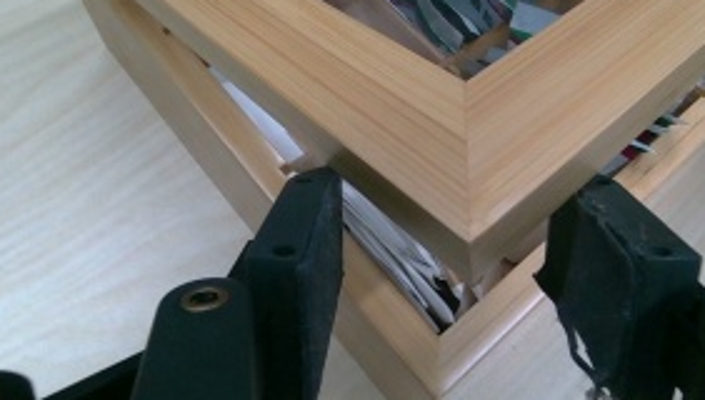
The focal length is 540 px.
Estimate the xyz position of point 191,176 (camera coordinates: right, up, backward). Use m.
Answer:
(-0.071, 0.011, -0.251)

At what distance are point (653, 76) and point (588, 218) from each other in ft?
0.105

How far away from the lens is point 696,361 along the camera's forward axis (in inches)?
2.59

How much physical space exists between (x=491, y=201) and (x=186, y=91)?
0.422 ft

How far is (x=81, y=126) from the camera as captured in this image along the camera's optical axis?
0.260m

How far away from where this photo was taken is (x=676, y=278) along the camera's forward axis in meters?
0.067

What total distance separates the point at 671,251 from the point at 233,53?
0.289ft

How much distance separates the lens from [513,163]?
85 millimetres

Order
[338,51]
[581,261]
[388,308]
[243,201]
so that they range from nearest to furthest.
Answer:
[581,261], [338,51], [388,308], [243,201]

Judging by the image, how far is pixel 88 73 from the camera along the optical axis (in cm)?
27.3

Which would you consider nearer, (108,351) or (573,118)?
(573,118)

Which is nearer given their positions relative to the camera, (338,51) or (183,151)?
(338,51)

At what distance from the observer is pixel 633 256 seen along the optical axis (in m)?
0.069

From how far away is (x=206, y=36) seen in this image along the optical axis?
12.2cm

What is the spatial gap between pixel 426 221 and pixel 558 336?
165 mm

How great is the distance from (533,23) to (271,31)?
0.376 ft

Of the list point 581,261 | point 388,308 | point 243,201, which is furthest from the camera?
point 243,201

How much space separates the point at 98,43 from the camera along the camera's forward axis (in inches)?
11.08

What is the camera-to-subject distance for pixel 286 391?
0.079m

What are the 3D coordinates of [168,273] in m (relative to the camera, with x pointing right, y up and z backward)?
(-0.075, -0.030, -0.231)

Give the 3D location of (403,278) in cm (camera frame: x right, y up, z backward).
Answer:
(1.5, -2.2, -15.6)

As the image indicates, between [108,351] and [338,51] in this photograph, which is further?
[108,351]

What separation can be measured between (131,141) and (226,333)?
215mm
